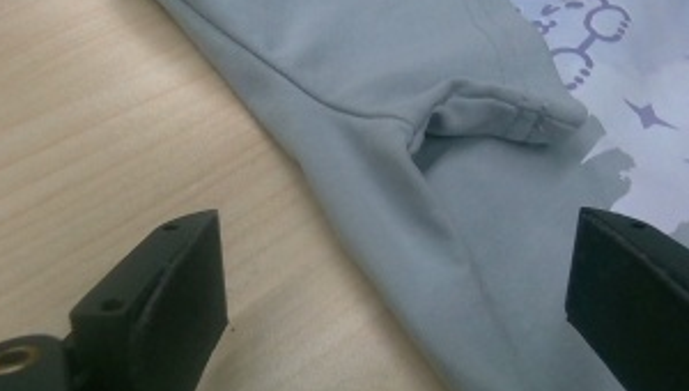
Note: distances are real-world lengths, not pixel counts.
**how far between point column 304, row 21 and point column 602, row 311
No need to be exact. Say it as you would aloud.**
fourteen centimetres

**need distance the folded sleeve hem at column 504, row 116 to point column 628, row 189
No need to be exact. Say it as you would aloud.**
four centimetres

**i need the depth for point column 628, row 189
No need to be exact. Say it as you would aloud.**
fourteen centimetres

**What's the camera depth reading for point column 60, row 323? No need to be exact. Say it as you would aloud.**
twelve centimetres

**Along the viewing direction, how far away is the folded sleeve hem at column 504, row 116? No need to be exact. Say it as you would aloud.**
fourteen centimetres

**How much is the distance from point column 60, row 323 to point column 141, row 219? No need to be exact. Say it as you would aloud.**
three centimetres

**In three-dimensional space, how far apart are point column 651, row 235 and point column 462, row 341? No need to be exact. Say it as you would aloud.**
five centimetres

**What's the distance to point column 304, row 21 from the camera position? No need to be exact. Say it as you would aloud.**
eighteen centimetres

